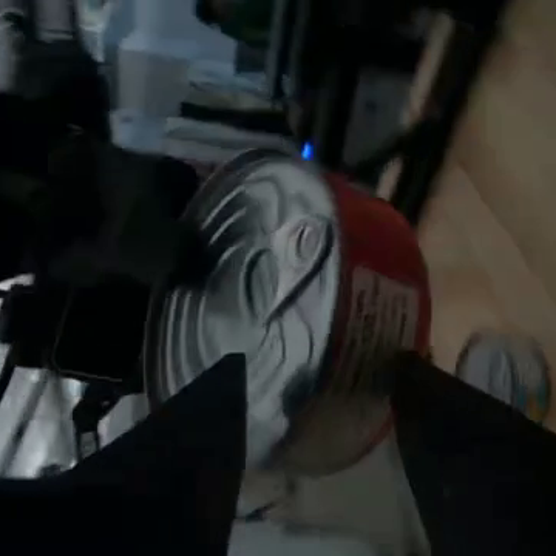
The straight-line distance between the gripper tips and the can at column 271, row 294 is 2 centimetres.
